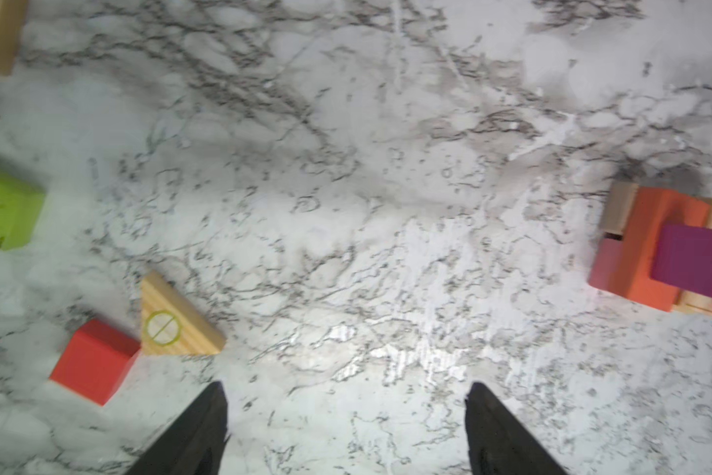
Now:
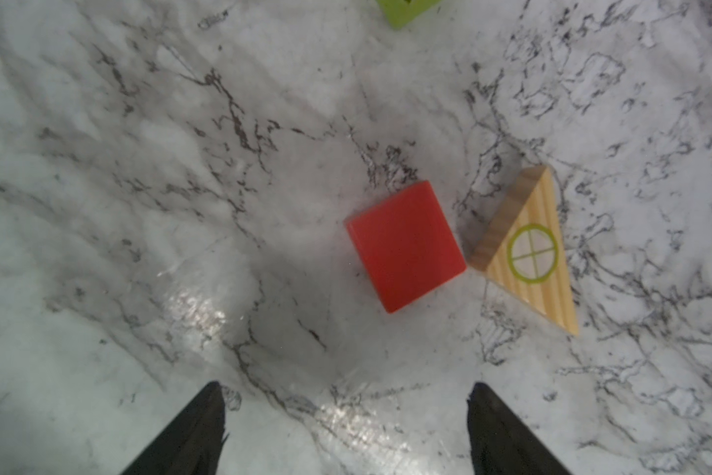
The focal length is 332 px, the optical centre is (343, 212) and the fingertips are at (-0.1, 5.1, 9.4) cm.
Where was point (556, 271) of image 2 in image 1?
[183, 328]
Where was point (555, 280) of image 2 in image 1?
[185, 333]
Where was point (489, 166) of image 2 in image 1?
[134, 280]
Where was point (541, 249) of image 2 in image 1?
[166, 323]
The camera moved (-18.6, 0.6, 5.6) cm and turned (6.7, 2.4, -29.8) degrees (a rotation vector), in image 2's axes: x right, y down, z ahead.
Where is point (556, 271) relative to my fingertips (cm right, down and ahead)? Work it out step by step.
Same point in image 1: (183, 328)
Lens distortion: small
Without the rotation = (183, 328) rotated by (-6.7, -2.4, 29.8) degrees = (111, 269)
Disparity in x = 111 - 556 = -445 px
Pixels from centre = 111 - 343 = -232 px
Depth = (focal length × move right - pixels from centre × move ahead) / disparity = (332 × (-18.6) - (-232) × 5.6) / (-445) = (-6175.2 - (-1299.2)) / (-445) = -4876 / (-445) = 11.0 cm
Right of the camera ≈ 7.0 cm
Down from the camera ≈ 1.8 cm
From the fingertips = (right, down, depth) - fingertips = (7.0, 1.8, 11.0) - (-0.1, 5.1, 9.4) = (7.1, -3.3, 1.6) cm
Between the fingers? no
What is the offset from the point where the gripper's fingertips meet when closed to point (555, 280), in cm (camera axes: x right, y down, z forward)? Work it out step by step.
Same point in image 1: (185, 333)
Lens distortion: small
Without the rotation = (185, 333) rotated by (-6.7, -2.4, 29.8) degrees = (110, 275)
Disparity in x = 110 - 555 = -445 px
Pixels from centre = 110 - 343 = -233 px
Depth = (focal length × move right - pixels from centre × move ahead) / disparity = (332 × (-18.6) - (-233) × 5.6) / (-445) = (-6175.2 - (-1304.8)) / (-445) = -4870.4 / (-445) = 10.9 cm
Right of the camera ≈ 6.9 cm
Down from the camera ≈ 2.1 cm
From the fingertips = (right, down, depth) - fingertips = (6.9, 2.1, 10.9) - (-0.1, 5.1, 9.4) = (7.0, -3.0, 1.5) cm
Between the fingers? no
